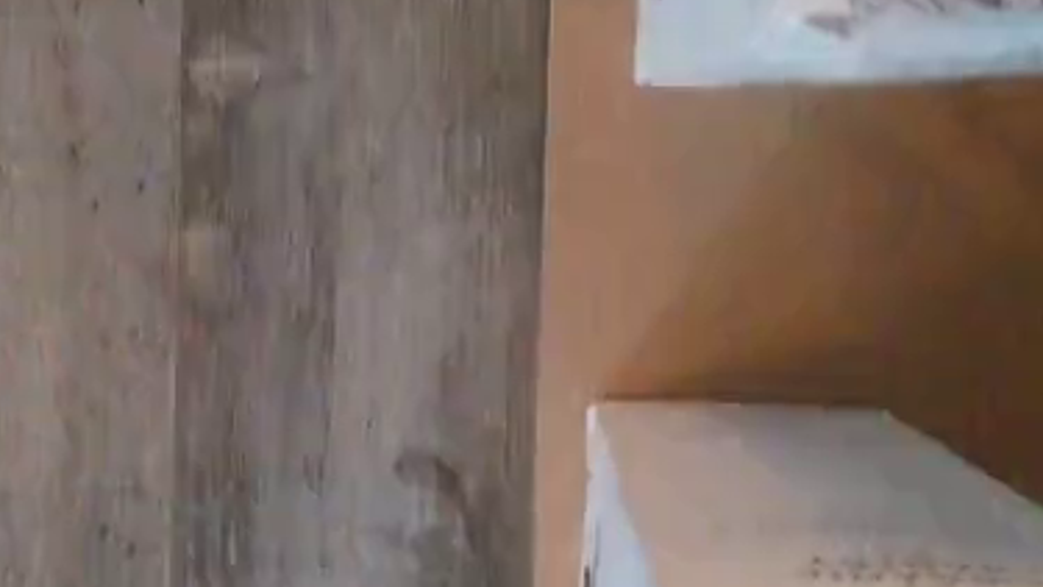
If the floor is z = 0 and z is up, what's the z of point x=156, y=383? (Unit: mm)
It's 0 mm up.
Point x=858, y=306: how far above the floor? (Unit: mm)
It's 73 mm up.
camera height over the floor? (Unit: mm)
The camera is at 440 mm.
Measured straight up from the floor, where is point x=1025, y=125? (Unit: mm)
Its height is 74 mm.
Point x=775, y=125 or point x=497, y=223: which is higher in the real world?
It's point x=775, y=125.
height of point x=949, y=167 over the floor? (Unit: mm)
Its height is 74 mm.
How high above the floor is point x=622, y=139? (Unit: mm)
It's 71 mm up.
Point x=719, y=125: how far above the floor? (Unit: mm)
It's 72 mm up.
